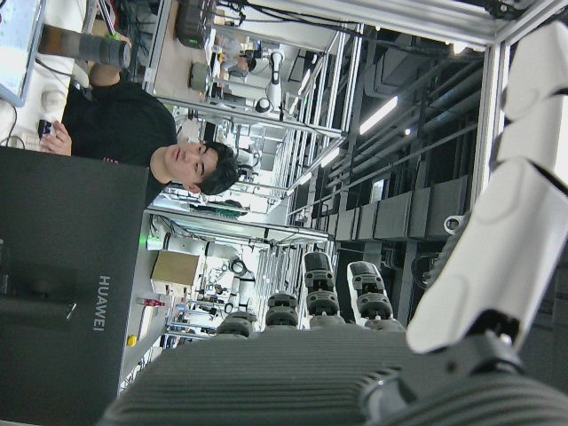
(1) What's the camera's distance to point x=97, y=186? Roughly is fine. Spell it out.
Solution: Seventy-five centimetres
(2) Could you estimate how far point x=488, y=262 is from the camera? Roughly is fine. Spell it out.
Solution: Ten centimetres
(3) How far is point x=36, y=361 from where the picture was taken? Roughly is fine. Spell it out.
Solution: Seventy-seven centimetres
(4) For my depth test, please say which of point x=120, y=114 and point x=81, y=40 is the farther object.
Solution: Point x=120, y=114
